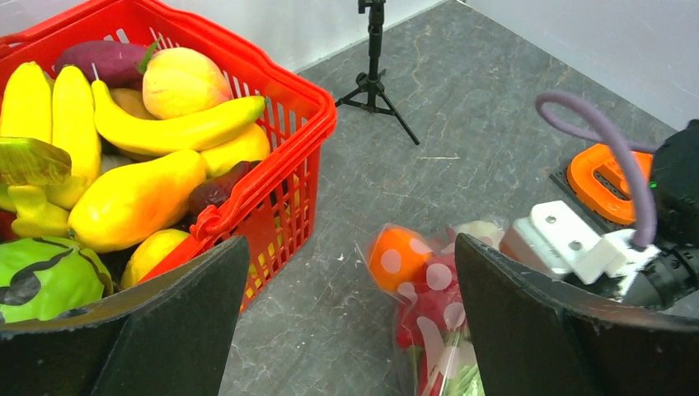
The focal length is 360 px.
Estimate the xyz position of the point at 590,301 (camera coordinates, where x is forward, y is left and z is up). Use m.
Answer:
(0.082, -0.054, -0.024)

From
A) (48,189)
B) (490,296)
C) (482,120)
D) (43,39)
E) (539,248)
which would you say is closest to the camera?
(490,296)

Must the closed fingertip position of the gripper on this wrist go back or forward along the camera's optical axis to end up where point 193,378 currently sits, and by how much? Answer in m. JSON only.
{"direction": "back", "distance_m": 0.052}

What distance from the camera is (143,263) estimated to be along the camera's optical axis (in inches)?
10.27

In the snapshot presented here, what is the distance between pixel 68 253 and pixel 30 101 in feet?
0.612

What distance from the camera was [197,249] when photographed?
0.788 ft

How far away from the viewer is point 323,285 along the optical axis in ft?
1.528

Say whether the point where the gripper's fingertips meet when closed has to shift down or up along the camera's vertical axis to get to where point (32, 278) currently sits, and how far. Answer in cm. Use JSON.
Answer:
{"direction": "down", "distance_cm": 2.5}

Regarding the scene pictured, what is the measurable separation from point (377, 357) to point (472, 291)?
0.334 m

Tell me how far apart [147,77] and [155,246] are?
164 millimetres

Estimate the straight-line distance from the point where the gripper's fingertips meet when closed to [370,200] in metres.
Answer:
0.386

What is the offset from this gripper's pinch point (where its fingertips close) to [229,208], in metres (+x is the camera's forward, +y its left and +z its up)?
(0.097, 0.085, 0.012)

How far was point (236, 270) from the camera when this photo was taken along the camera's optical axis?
0.434 ft

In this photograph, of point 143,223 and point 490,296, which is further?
point 143,223

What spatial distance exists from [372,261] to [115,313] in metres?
0.328

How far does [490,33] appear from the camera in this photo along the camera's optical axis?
752 millimetres

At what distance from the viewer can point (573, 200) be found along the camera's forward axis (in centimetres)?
53.6

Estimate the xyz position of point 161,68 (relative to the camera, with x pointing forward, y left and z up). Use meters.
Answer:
(0.325, 0.177, 0.120)

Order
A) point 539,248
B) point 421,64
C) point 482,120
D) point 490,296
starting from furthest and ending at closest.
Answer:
point 421,64 > point 482,120 > point 539,248 > point 490,296

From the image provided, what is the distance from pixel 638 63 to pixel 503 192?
1.254 ft

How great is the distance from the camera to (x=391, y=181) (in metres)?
0.553

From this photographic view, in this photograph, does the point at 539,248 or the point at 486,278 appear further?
the point at 539,248

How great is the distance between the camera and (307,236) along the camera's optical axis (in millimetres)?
474

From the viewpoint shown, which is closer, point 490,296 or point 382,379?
point 490,296

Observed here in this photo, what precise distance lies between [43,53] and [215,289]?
1.347 feet

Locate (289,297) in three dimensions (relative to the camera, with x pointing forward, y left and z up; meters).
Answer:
(0.458, 0.084, -0.126)

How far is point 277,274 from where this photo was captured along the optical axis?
1.539ft
